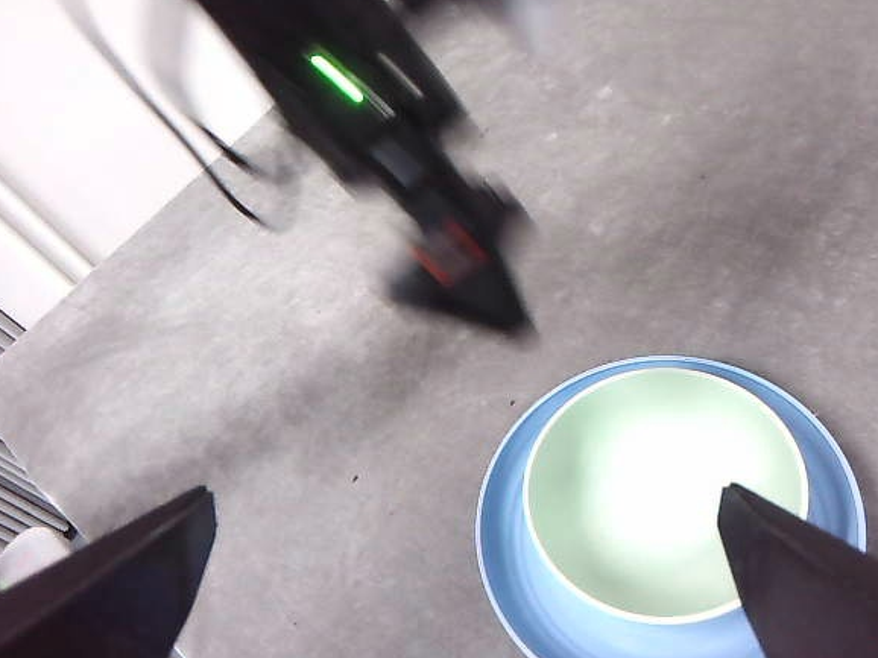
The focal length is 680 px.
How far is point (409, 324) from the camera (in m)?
0.550
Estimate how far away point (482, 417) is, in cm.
47.1
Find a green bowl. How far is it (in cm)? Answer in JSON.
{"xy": [628, 470], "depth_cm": 40.8}
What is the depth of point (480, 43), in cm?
78.0
